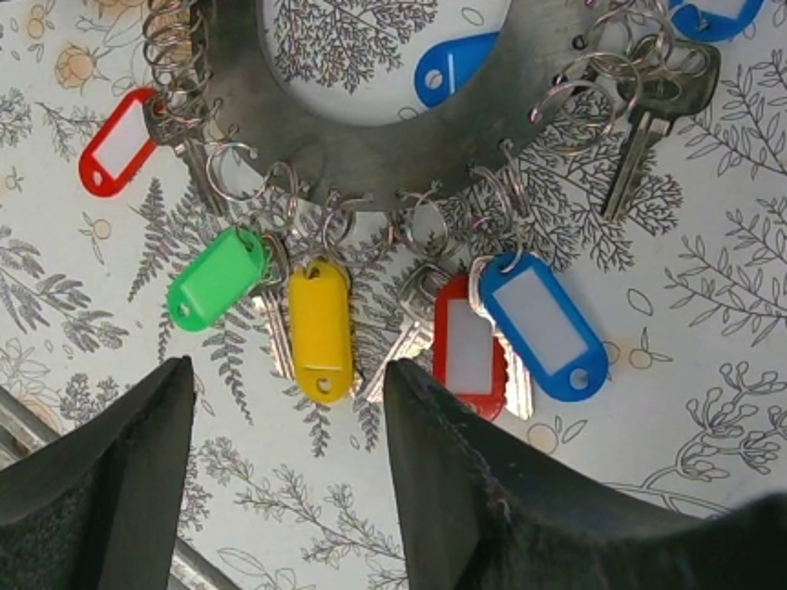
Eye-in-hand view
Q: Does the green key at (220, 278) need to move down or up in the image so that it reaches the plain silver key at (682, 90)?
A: Up.
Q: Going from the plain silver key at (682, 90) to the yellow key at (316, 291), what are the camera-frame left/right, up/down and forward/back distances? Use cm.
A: Left by 10.0 centimeters, down by 5.6 centimeters and forward by 4.5 centimeters.
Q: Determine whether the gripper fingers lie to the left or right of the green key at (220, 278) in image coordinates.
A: Right.
